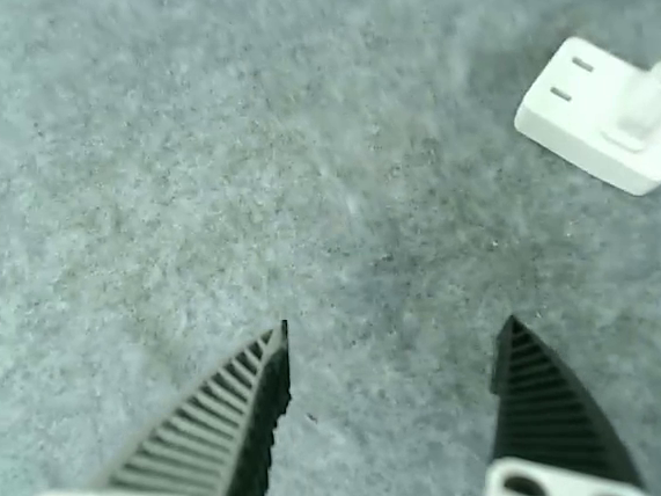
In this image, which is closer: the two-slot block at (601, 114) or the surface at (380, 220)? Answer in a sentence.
When the two-slot block at (601, 114) and the surface at (380, 220) are compared by distance to the camera, the closer is the two-slot block at (601, 114).

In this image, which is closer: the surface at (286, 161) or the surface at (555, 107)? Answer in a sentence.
When the surface at (286, 161) and the surface at (555, 107) are compared by distance to the camera, the closer is the surface at (555, 107).

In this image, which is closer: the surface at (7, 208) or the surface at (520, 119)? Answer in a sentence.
When the surface at (7, 208) and the surface at (520, 119) are compared by distance to the camera, the closer is the surface at (520, 119).

